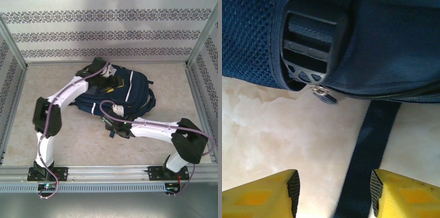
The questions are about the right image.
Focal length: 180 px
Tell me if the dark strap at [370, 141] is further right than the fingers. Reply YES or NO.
YES
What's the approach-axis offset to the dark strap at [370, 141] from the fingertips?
0.055 metres along the approach axis.
